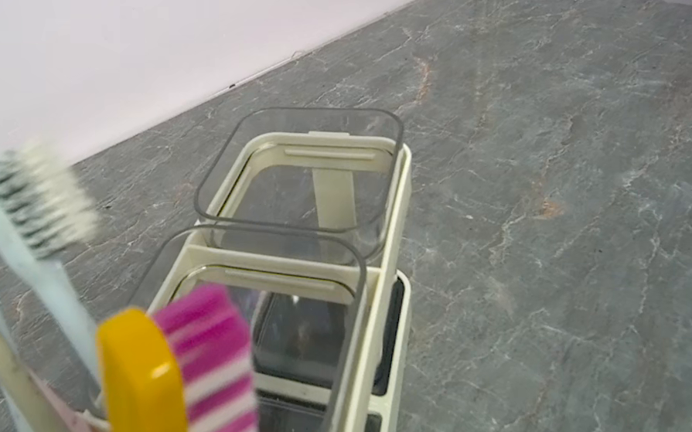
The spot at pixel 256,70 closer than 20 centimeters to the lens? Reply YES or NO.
NO
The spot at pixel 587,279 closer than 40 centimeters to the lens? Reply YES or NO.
YES
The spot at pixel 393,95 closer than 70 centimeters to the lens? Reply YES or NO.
YES
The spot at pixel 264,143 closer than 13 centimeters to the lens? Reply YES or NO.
NO
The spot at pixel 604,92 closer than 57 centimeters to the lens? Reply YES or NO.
YES
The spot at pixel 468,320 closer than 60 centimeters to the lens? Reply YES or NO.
YES
